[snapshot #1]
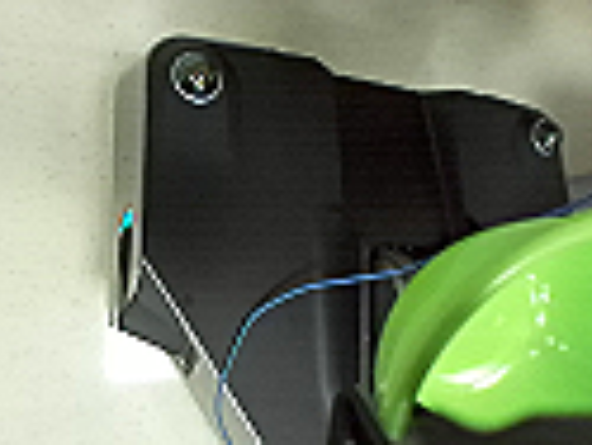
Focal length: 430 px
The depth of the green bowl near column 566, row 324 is 14.2 cm.
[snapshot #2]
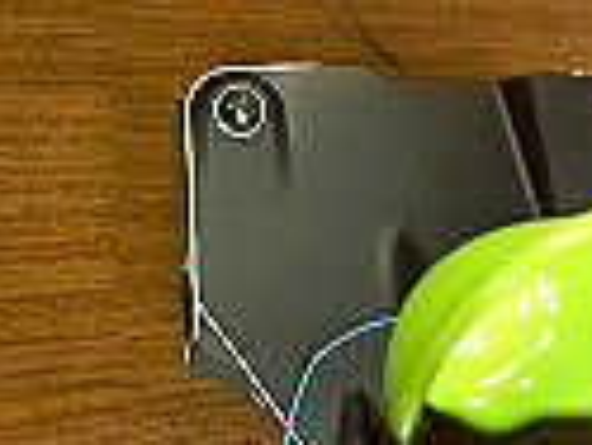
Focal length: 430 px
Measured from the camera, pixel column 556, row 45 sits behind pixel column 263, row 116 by 24.3 cm.
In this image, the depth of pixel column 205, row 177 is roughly 43.0 cm.
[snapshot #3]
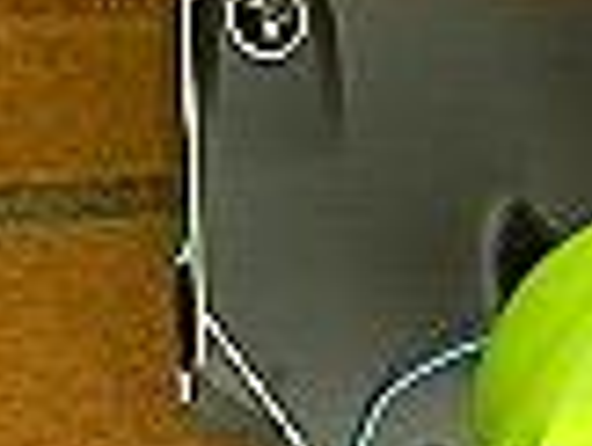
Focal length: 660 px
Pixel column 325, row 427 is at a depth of 40.7 cm.
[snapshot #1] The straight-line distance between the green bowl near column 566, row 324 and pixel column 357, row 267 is 32.8 cm.
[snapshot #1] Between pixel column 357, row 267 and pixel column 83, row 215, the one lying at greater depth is pixel column 83, row 215.
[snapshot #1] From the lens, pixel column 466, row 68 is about 103.1 cm away.
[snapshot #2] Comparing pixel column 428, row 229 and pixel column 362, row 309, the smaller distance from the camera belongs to pixel column 362, row 309.
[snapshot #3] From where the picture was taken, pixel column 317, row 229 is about 42.3 cm away.
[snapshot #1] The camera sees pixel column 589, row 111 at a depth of 120.6 cm.
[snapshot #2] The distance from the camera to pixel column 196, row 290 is 40.7 cm.
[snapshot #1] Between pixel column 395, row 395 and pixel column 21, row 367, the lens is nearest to pixel column 395, row 395.
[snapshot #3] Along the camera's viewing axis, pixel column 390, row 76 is 44.1 cm out.
